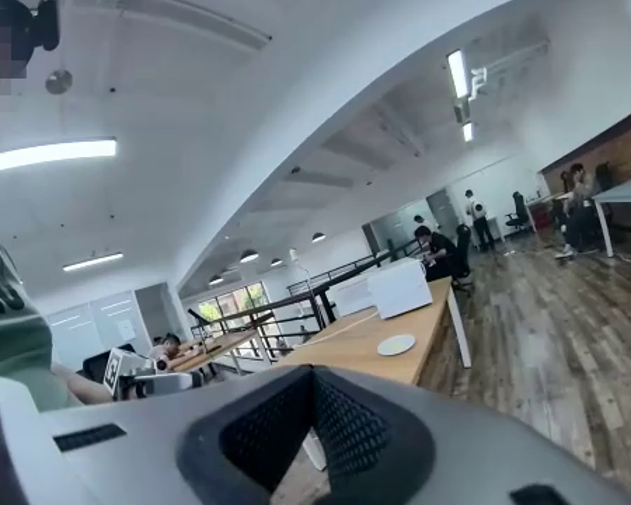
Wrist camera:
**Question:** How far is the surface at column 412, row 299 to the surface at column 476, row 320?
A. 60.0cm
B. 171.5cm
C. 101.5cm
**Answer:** B

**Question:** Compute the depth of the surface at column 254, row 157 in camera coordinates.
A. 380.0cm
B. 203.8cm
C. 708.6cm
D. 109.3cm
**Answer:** B

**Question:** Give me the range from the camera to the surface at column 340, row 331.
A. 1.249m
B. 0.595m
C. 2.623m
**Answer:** A

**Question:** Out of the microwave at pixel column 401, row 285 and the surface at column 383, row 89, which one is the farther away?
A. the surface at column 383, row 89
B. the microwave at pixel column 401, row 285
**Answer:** A

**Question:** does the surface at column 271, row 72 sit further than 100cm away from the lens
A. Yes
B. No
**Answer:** A

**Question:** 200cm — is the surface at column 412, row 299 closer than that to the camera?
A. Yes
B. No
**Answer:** A

